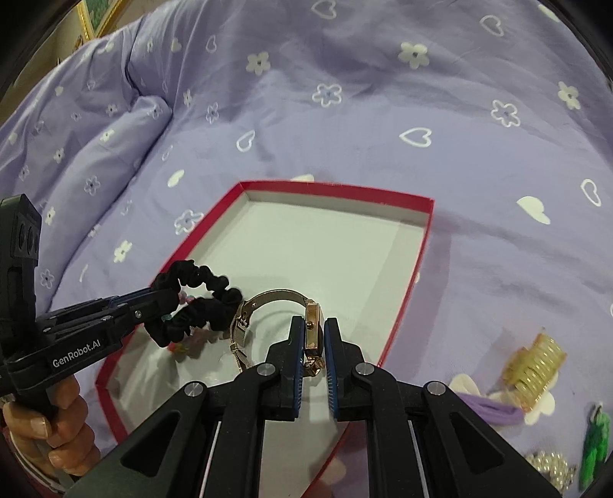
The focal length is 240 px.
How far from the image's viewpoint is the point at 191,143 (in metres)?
0.372

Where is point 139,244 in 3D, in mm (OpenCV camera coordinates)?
(-245, -26, 271)

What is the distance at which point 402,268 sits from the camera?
0.159m

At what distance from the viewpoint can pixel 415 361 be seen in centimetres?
11.9

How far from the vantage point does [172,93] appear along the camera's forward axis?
0.404m

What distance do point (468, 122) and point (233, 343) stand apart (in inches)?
12.68

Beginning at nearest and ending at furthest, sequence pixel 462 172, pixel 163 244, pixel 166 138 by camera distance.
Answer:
pixel 462 172
pixel 163 244
pixel 166 138

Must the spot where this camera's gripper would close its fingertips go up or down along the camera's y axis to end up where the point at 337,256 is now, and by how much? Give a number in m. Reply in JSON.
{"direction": "up", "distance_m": 0.041}

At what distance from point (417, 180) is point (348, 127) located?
118 mm

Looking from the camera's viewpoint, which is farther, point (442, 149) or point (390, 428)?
point (442, 149)

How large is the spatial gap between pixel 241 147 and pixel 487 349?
366mm

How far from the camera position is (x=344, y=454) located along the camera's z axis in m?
0.097

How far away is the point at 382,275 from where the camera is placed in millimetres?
161

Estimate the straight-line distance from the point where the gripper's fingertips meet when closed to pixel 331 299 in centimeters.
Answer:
3.7

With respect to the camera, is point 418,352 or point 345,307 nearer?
point 418,352

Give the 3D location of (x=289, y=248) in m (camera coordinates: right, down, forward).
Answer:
(-0.019, -0.012, 0.202)

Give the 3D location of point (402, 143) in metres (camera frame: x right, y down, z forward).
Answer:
(0.096, -0.125, 0.211)

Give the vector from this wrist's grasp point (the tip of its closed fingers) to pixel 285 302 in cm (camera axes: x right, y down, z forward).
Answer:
(-2.0, -0.7, 4.1)

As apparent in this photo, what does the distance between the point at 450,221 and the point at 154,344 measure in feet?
0.921

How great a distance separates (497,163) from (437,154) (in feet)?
0.217

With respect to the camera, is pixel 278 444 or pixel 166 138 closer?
pixel 278 444

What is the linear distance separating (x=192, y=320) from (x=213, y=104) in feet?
1.341

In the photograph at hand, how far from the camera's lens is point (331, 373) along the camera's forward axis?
80mm

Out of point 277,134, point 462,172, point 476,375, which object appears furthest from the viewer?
point 277,134

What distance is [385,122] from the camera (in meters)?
0.231

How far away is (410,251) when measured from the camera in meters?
0.165

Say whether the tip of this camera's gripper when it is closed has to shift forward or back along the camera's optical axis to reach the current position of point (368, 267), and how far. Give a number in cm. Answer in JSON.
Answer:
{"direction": "forward", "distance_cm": 3.9}
